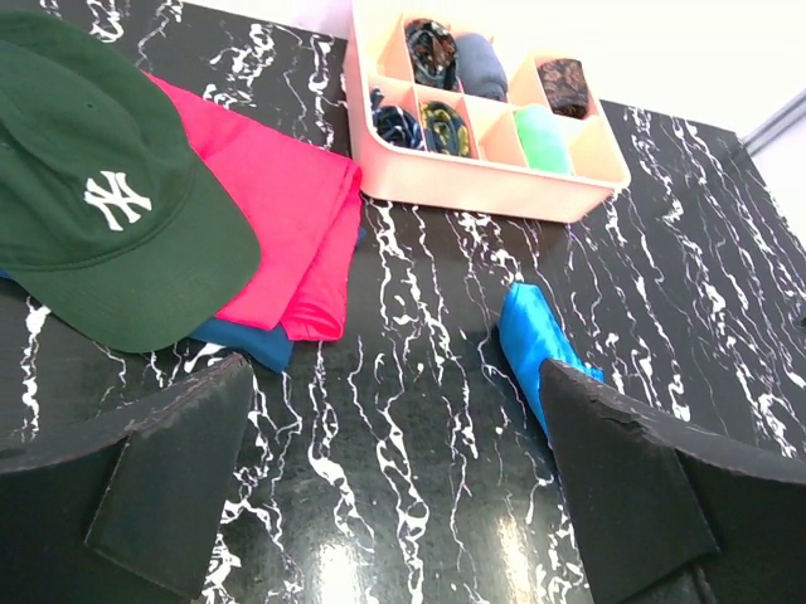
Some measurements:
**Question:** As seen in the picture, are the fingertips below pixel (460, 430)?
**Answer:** no

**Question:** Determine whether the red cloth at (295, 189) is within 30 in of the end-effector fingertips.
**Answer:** yes

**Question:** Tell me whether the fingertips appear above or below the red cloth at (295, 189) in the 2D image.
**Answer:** below

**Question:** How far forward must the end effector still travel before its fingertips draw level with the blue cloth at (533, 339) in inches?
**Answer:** 7.2

